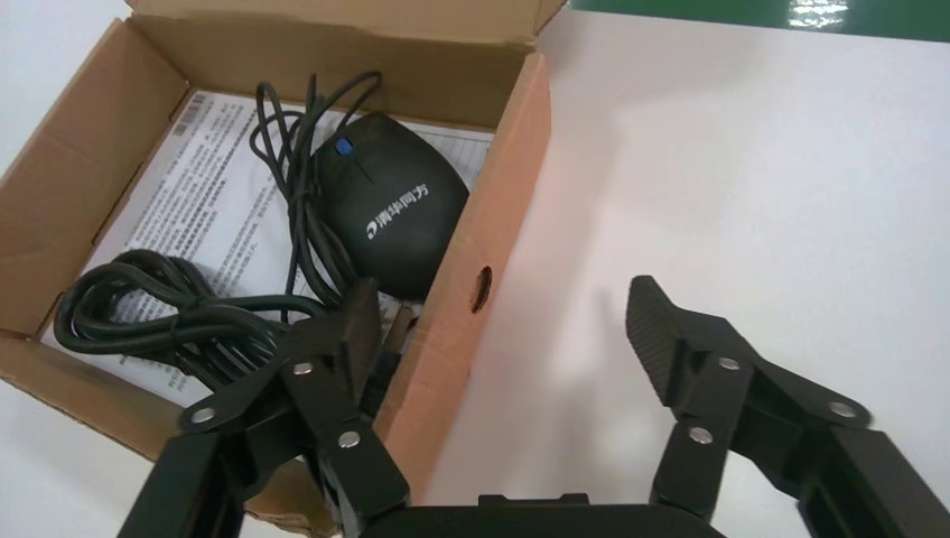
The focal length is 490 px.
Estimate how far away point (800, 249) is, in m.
0.196
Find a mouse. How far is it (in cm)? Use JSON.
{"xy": [397, 213], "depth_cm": 19.6}
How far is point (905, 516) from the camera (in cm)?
7.1
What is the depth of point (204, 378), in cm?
21.2
